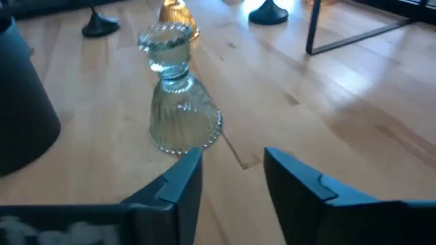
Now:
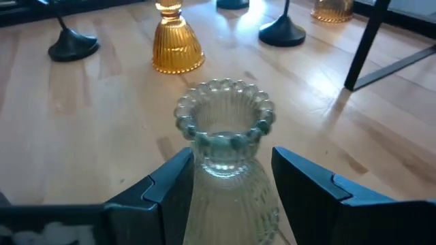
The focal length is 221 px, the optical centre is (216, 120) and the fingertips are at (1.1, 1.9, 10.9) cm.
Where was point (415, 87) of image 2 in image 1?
[370, 53]
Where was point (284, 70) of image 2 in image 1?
[262, 42]
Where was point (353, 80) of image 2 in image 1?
[311, 46]
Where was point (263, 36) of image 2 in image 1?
[251, 17]
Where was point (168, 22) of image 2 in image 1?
[169, 4]
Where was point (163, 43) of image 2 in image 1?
[164, 20]
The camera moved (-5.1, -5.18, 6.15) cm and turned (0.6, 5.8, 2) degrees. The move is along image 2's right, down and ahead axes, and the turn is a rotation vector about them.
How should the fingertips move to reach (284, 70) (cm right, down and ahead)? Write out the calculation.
Same point in image 1: (262, 42)
Lens distortion: small
Without the rotation = (262, 42) rotated by (-0.6, -5.8, -2) degrees = (236, 45)
Parallax in x = 236 − 284 = -48 px
Pixels from centre = 236 − 216 = 20 px
Depth = (focal length × move right − pixels from centre × move ahead) ÷ parallax = (221 × (-5.1) − 20 × 6.15) ÷ (-48) = (-1127.1 − 123) ÷ (-48) = -1250.1 ÷ (-48) = 26.0 cm
Right of the camera = (x − centre x) × depth ÷ focal length = (284 − 216) × 26.0 ÷ 221 = 8.0 cm
Down from the camera = (y − centre y) × depth ÷ focal length = (70 − 120) × 26.0 ÷ 221 = -5.9 cm
From the fingertips = (right, down, depth) − fingertips = (8.0, -5.9, 26.0) − (1.1, 1.9, 10.9) = (6.9, -7.8, 15.1) cm
Would the fingertips close on that exact spot? no
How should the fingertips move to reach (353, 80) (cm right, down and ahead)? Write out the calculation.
Same point in image 1: (311, 46)
Lens distortion: small
Without the rotation = (311, 46) rotated by (-0.6, -5.8, -2) degrees = (283, 48)
Parallax in x = 283 − 353 = -70 px
Pixels from centre = 283 − 216 = 67 px
Depth = (focal length × move right − pixels from centre × move ahead) ÷ parallax = (221 × (-5.1) − 67 × 6.15) ÷ (-70) = (-1127.1 − 412.05) ÷ (-70) = -1539.15 ÷ (-70) = 22.0 cm
Right of the camera ≈ 13.8 cm
Down from the camera ≈ -4.0 cm
From the fingertips = (right, down, depth) − fingertips = (13.8, -4.0, 22.0) − (1.1, 1.9, 10.9) = (12.7, -5.9, 11.1) cm
Would the fingertips close on that exact spot? no
